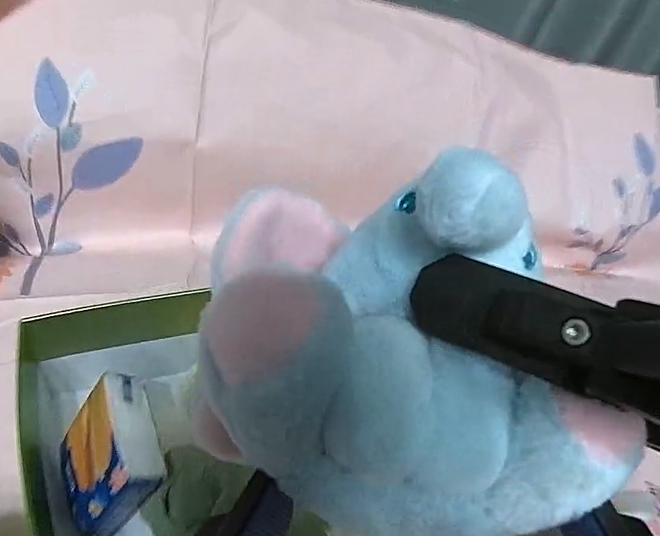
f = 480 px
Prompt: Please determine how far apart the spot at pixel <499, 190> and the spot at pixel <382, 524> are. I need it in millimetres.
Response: Around 73 mm

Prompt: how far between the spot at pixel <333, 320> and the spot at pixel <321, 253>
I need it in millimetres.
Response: Around 35 mm

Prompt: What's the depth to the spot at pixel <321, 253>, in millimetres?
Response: Around 117 mm

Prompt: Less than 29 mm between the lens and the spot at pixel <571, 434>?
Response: Nope

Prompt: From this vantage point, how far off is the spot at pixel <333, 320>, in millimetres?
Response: Around 85 mm

